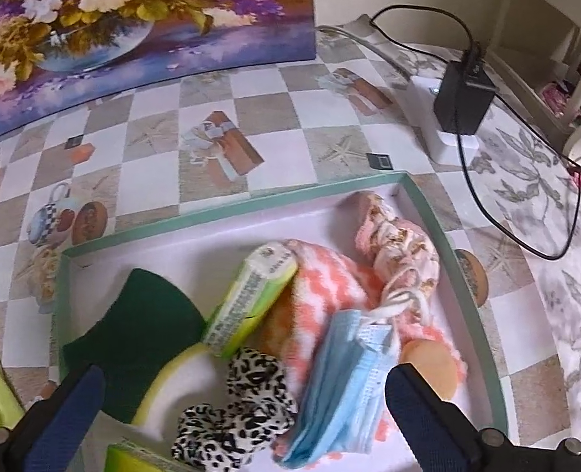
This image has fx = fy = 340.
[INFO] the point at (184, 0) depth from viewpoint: 32.1 centimeters.
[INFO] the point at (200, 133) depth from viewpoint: 33.2 centimeters.
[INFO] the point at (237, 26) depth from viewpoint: 36.1 centimeters.
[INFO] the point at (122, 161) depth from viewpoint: 31.6 centimeters.
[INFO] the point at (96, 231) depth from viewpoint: 27.5 centimeters.
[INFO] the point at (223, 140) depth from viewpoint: 32.6 centimeters.
